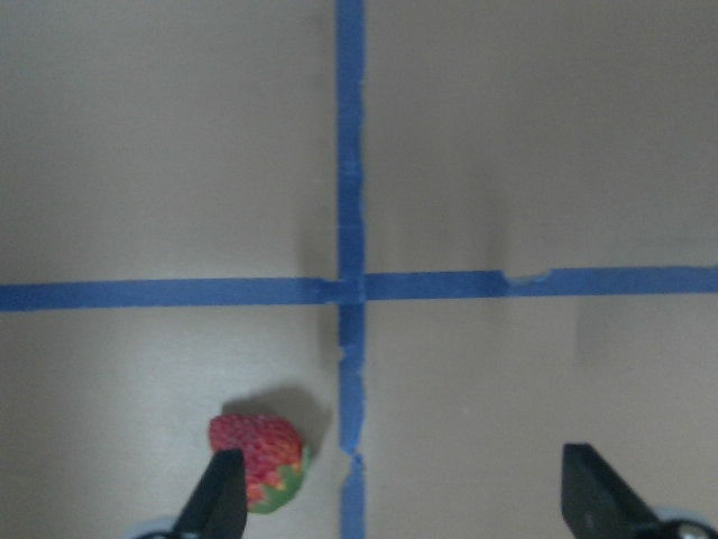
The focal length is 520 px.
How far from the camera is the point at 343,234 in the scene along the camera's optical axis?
0.594 feet

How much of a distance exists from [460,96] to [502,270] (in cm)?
6.1

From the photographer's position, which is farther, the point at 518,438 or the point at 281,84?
the point at 518,438

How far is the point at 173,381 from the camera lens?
0.192m

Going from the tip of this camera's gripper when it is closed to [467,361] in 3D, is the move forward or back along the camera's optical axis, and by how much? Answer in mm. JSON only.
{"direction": "forward", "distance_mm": 29}

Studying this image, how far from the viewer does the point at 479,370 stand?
19.0cm

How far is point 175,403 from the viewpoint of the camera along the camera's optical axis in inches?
7.63

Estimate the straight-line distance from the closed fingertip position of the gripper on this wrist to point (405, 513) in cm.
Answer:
5.4

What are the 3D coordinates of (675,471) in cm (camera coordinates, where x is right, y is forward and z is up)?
(11.9, 19.6, -7.6)

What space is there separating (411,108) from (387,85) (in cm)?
1.1

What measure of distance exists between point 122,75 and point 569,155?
0.151m

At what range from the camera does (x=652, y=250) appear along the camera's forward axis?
7.15 inches

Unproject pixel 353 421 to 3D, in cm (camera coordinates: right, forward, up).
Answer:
(-0.2, 19.4, -5.6)

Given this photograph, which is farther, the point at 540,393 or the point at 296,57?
the point at 540,393

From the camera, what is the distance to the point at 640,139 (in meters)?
0.175

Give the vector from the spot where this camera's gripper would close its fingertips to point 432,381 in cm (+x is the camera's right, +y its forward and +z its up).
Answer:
(1.4, 3.0, 1.7)

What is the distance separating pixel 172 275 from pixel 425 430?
10.8cm

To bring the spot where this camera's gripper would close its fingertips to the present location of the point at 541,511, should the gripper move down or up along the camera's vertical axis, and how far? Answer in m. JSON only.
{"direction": "down", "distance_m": 0.035}

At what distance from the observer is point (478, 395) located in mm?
192

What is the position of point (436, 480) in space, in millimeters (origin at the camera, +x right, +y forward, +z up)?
(29, 198, -79)

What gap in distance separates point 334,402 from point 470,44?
13.2cm

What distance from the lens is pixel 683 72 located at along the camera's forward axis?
170 mm

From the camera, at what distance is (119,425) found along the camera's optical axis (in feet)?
0.642

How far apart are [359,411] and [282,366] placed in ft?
0.109
